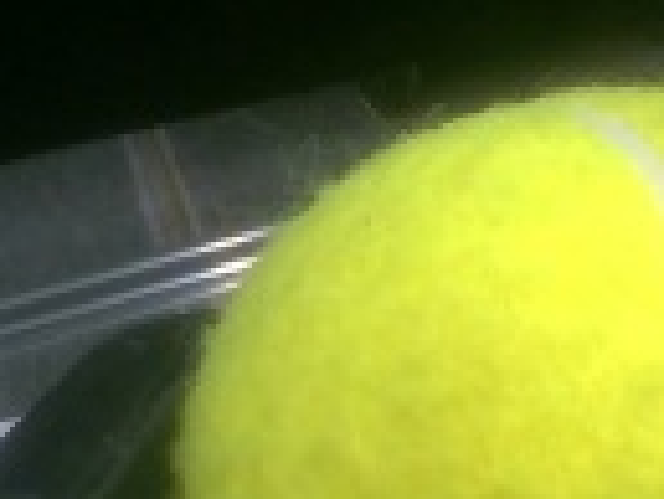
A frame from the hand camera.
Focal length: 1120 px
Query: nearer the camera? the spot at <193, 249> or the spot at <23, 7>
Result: The spot at <23, 7> is the nearer one.
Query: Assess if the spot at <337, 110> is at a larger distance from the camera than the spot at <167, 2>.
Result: Yes
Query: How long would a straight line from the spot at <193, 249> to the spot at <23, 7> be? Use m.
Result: Best guess: 0.31 metres.
